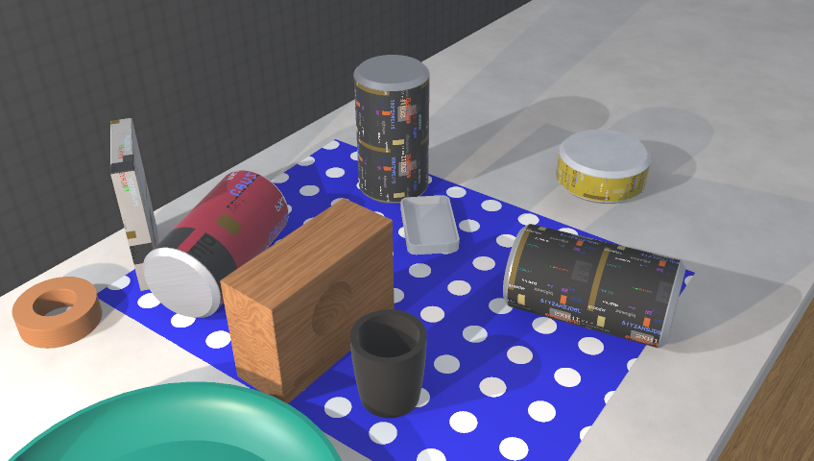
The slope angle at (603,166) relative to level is 1 deg.
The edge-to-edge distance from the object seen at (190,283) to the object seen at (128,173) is 0.6 centimetres.
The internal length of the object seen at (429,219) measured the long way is 7.1 centimetres.
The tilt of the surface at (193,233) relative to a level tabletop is 5 deg.
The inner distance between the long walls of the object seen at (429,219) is 4.2 centimetres.
